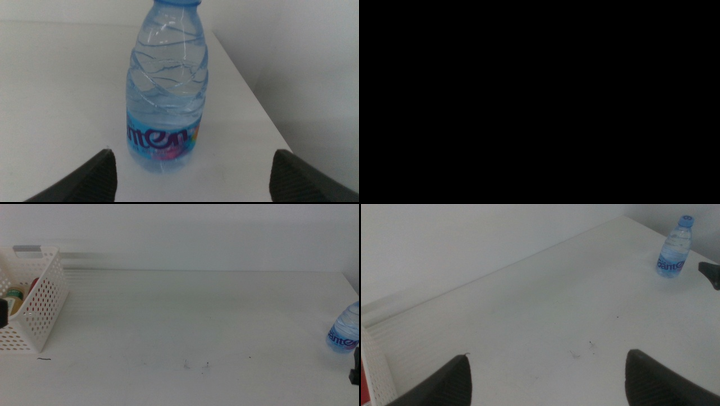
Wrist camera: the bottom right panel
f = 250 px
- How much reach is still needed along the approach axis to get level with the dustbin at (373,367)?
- 25.8cm
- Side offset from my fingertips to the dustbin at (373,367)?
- Left by 28.1cm
